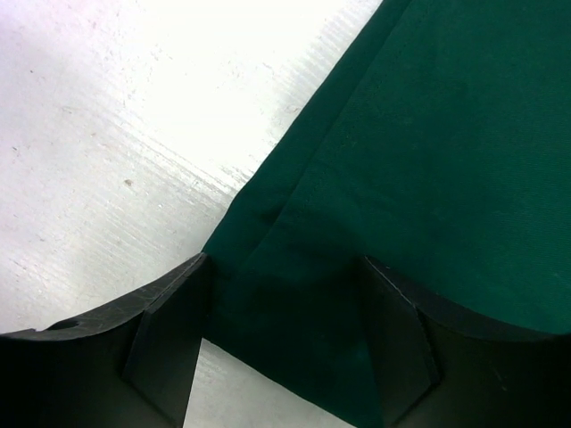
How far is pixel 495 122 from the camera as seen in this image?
0.504 feet

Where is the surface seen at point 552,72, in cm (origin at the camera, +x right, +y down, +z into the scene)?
(11.8, -6.1, 15.2)

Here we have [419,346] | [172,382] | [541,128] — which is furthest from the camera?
[541,128]

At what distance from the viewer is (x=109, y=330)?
69 mm

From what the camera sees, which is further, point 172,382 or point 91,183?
point 91,183

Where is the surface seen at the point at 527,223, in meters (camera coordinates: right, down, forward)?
(0.108, 0.005, 0.153)

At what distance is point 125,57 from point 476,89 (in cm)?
16.1

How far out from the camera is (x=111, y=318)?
0.258 feet

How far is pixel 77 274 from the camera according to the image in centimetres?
16.1

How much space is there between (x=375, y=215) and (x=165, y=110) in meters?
0.109

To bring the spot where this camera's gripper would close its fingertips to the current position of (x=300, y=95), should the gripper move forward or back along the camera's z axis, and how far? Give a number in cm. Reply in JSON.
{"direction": "forward", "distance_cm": 2.2}

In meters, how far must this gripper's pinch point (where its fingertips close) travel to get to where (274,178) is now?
0.036

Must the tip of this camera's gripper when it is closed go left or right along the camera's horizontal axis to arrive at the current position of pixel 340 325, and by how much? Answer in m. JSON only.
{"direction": "right", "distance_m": 0.028}

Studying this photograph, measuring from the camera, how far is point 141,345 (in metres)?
0.081

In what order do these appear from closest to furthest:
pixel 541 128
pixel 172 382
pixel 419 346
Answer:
pixel 419 346 < pixel 172 382 < pixel 541 128

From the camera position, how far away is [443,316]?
0.258 feet

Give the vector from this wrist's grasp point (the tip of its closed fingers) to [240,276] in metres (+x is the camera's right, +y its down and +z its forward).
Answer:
(-0.016, 0.010, 0.008)

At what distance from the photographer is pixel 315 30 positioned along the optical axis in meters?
0.172

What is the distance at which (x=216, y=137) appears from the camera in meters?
0.167

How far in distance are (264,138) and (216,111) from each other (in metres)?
0.026

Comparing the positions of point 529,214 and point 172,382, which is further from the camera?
point 529,214

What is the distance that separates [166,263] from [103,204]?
40mm

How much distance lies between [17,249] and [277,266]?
0.120 metres

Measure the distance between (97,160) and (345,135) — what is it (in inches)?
4.51

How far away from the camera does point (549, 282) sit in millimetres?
152

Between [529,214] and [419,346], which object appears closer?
[419,346]

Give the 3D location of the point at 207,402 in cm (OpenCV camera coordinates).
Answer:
(-3.6, 9.0, 16.5)
